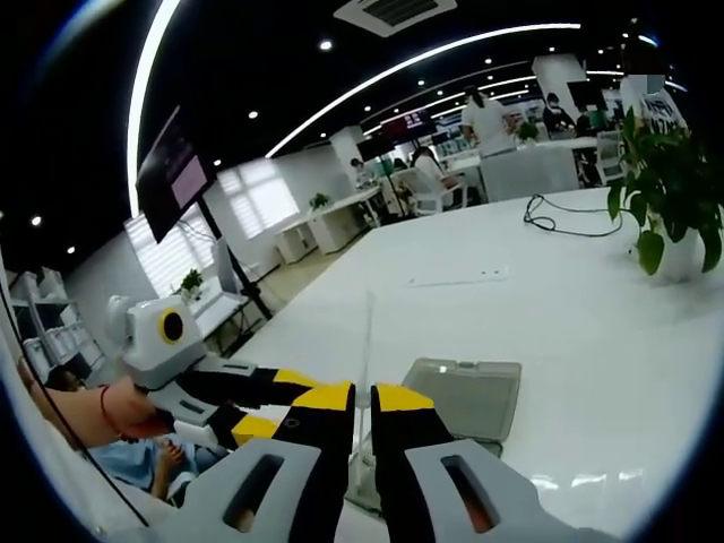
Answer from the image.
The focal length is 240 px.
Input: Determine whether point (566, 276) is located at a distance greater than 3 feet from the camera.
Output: No.
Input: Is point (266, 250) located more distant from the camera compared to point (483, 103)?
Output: Yes.
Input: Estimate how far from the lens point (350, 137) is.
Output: 17 feet.
